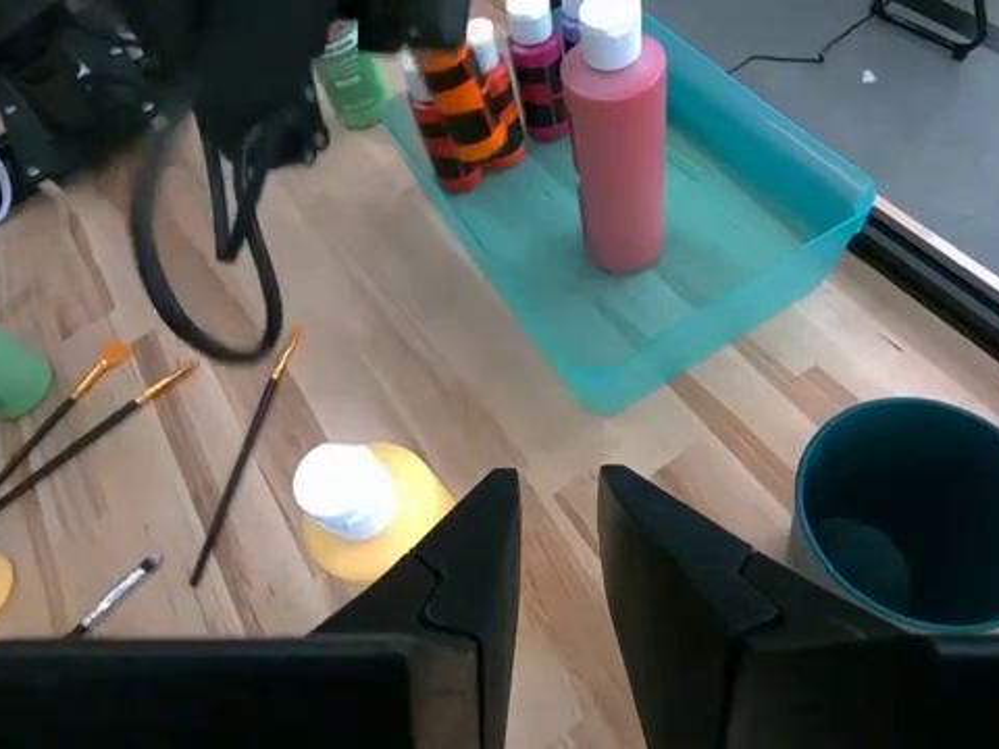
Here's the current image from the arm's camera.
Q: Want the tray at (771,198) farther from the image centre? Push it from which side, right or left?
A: left
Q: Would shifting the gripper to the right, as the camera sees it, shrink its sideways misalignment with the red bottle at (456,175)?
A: no
